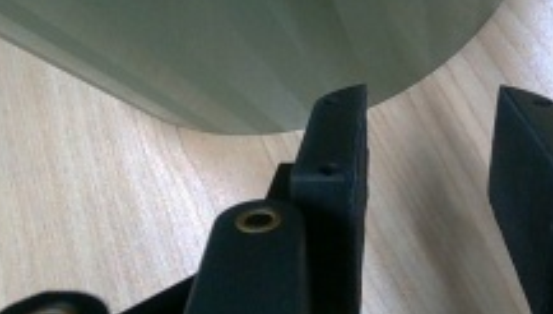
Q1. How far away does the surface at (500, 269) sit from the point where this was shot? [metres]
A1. Approximately 0.123 metres.

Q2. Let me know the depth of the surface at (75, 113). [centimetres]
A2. About 18.4 centimetres.

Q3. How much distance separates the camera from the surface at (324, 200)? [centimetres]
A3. The camera is 7.4 centimetres from the surface at (324, 200).

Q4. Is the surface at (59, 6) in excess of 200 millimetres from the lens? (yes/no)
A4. no

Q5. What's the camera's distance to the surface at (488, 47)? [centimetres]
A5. I'd say 14.2 centimetres.

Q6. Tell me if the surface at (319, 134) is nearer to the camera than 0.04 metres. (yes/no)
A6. no

